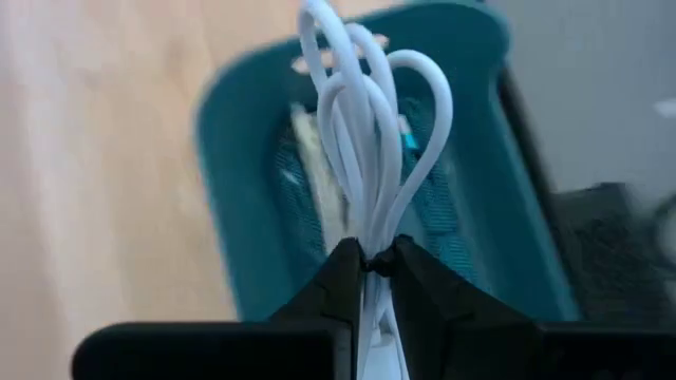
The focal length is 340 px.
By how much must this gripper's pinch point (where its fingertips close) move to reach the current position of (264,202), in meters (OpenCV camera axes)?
(-0.049, -0.013, 0.065)

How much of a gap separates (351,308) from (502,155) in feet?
0.47

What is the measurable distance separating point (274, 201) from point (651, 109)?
23.7 centimetres

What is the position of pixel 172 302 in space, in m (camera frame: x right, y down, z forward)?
(-0.107, 0.070, 0.216)

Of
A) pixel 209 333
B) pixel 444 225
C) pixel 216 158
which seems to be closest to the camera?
pixel 209 333

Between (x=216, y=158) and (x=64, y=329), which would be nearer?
(x=216, y=158)

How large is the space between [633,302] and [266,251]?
20.6 cm

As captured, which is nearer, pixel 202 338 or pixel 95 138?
pixel 202 338

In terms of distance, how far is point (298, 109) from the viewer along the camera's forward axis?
0.586 feet

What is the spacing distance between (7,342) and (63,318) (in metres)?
0.04

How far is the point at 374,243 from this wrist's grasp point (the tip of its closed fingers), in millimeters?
10

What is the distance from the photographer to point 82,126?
235 millimetres

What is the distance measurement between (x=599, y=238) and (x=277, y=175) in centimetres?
18.9

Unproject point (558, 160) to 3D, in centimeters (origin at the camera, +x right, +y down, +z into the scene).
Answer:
(13.3, -1.9, 20.7)

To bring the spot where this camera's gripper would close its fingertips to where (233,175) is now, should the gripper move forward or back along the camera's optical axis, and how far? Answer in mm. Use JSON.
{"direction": "forward", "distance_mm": 49}

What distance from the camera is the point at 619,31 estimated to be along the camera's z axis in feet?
0.71

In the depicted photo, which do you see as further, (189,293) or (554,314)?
(189,293)

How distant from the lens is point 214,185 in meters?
0.14

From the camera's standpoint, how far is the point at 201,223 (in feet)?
0.73

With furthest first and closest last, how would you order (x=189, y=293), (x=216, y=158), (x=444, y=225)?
(x=189, y=293)
(x=444, y=225)
(x=216, y=158)

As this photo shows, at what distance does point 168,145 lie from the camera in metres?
0.23

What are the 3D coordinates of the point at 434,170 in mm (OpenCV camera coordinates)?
(55, -13, 200)

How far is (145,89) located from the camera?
23.6 cm

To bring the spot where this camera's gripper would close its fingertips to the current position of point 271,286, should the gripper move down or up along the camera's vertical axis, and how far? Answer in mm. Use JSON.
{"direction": "down", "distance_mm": 27}

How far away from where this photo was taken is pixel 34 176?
232 mm

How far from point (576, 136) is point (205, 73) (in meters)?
0.24

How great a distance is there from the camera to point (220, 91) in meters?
0.14
